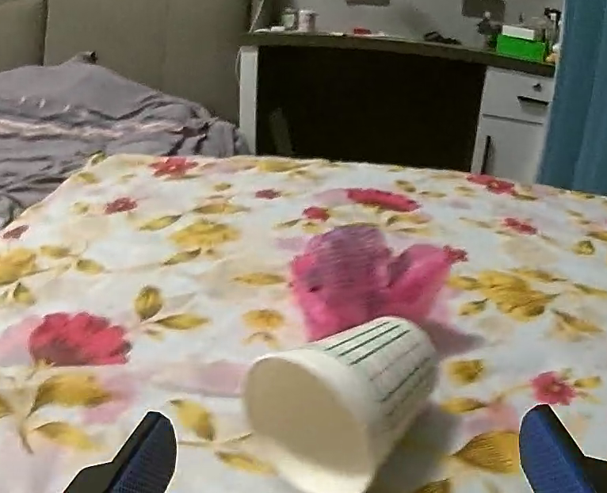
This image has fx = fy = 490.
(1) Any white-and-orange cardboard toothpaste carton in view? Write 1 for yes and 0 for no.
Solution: 0
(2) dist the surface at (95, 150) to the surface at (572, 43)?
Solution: A string stretched from the surface at (95, 150) to the surface at (572, 43) would measure 129.7 cm.
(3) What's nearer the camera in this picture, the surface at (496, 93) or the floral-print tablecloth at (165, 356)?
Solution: Out of the surface at (496, 93) and the floral-print tablecloth at (165, 356), closest to the camera is the floral-print tablecloth at (165, 356).
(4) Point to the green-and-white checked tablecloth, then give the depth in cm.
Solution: There isn't a green-and-white checked tablecloth in this view.
